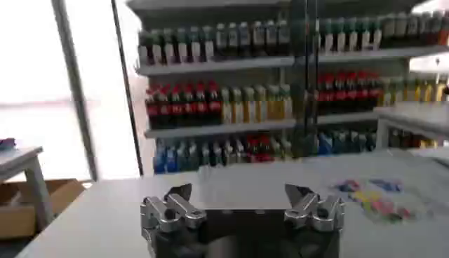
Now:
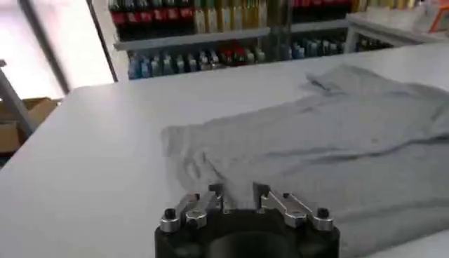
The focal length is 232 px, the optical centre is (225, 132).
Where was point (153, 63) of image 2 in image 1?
[179, 151]
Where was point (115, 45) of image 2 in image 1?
[145, 132]
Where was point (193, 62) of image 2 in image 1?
[219, 150]
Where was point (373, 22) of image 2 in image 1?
[403, 116]
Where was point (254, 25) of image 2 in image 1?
[279, 117]
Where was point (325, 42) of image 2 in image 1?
[353, 132]
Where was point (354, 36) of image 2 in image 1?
[385, 128]
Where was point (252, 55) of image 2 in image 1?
[277, 144]
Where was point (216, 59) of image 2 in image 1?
[241, 148]
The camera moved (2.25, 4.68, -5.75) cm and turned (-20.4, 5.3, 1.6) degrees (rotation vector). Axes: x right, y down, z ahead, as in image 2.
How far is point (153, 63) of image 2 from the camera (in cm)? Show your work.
In image 1: (179, 151)
Lens distortion: small
Corrected for the turn = (179, 151) rotated by (20.4, -5.3, -1.6) degrees = (153, 68)
Shift in y = 68 - 63 = 5 px, too small to triangulate
Depth by eye: about 136.2 cm
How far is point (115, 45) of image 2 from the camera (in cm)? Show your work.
In image 1: (145, 132)
Lens distortion: small
Corrected for the turn = (145, 132) rotated by (20.4, -5.3, -1.6) degrees = (112, 47)
Shift in x = 112 - 115 = -3 px, too small to triangulate
Depth by eye: about 125.9 cm
